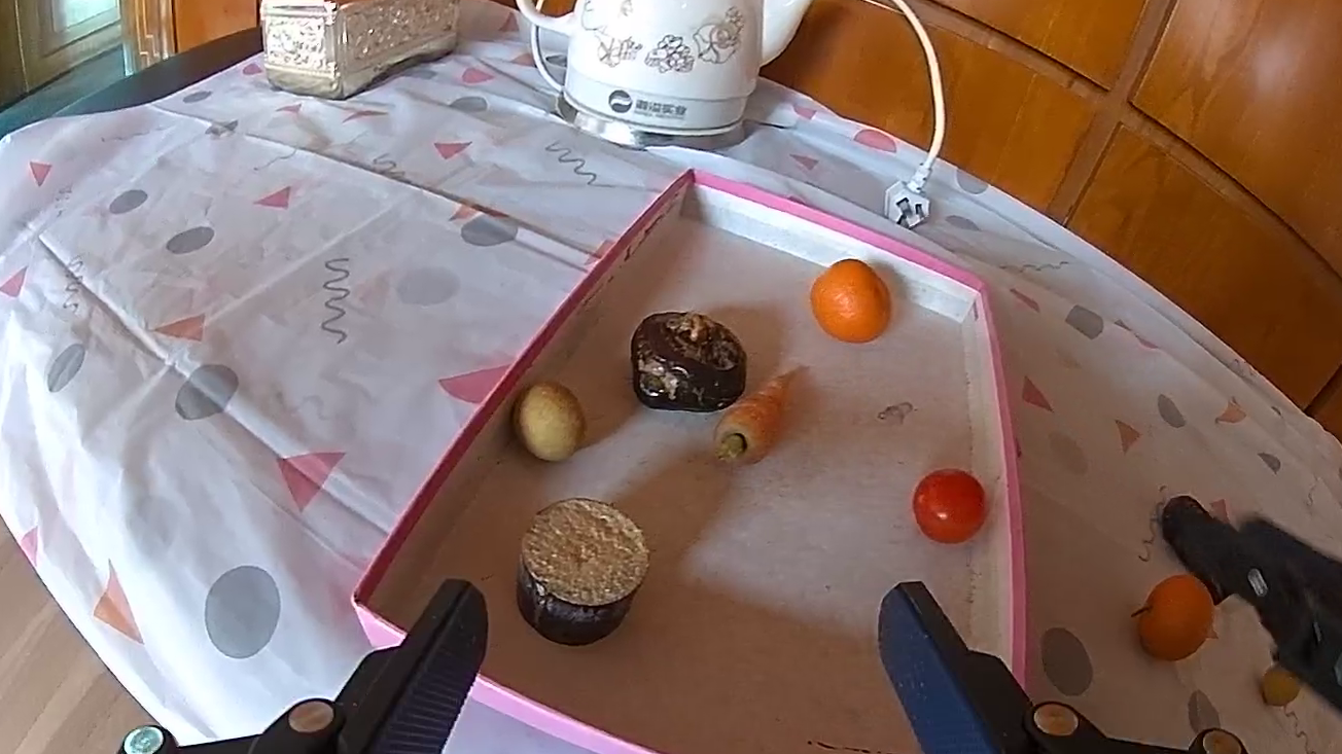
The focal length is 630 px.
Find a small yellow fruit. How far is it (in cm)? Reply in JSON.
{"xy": [545, 413], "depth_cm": 20.3}
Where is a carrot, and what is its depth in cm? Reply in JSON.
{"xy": [751, 427], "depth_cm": 22.1}
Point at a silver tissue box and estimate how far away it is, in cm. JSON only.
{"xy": [352, 23], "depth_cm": 38.9}
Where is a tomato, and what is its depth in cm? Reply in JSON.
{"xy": [946, 501], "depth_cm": 21.6}
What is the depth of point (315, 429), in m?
0.206
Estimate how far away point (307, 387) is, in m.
0.219
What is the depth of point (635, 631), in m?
0.182
